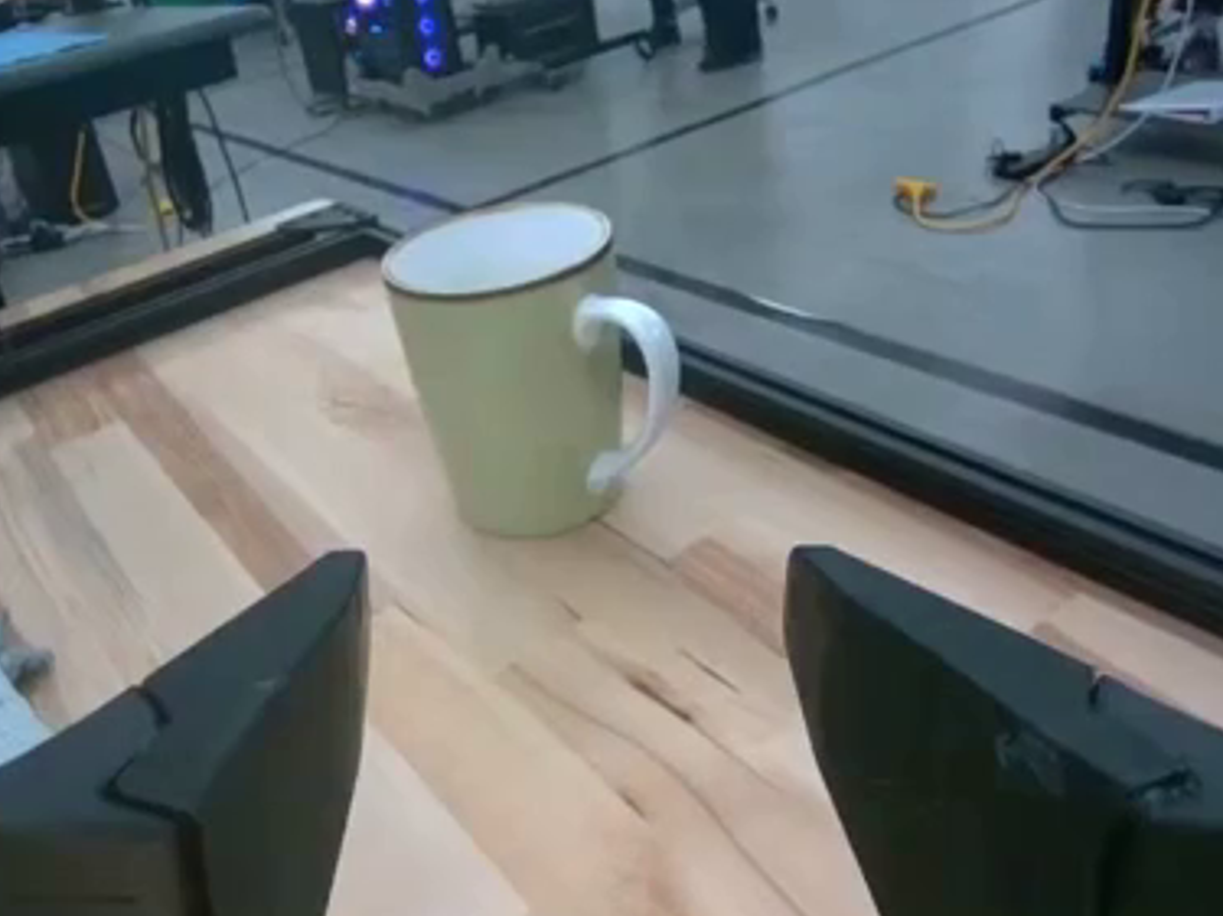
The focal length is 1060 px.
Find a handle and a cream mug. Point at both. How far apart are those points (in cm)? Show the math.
Handle: pixel (598, 311), depth ≈ 39.4 cm
Cream mug: pixel (513, 317), depth ≈ 39.0 cm
Difference across the image ≈ 3.2 cm
Depth difference = 39.4 - 39.0 = 0.4 cm
Straight-line distance = √(difference across the image² + depth difference²) = √(3.2² + 0.4²) = 3.2 cm
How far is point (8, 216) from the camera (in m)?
3.65
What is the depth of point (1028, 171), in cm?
285.6
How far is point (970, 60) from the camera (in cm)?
385.0
